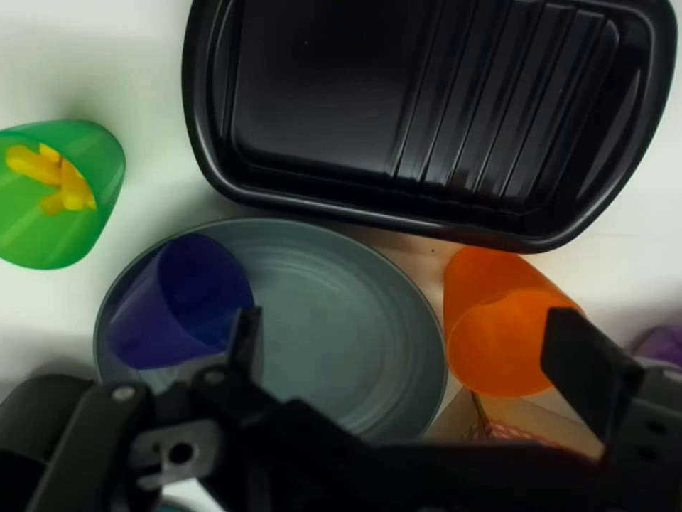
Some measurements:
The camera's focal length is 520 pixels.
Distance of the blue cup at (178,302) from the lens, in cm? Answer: 30.1 cm
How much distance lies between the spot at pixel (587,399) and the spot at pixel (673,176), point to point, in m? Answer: 0.257 m
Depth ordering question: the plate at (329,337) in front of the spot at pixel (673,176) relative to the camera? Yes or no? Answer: No
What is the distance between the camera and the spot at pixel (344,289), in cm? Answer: 37.1 cm
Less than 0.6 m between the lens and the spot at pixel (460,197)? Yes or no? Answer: Yes
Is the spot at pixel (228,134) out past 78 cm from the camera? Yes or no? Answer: No
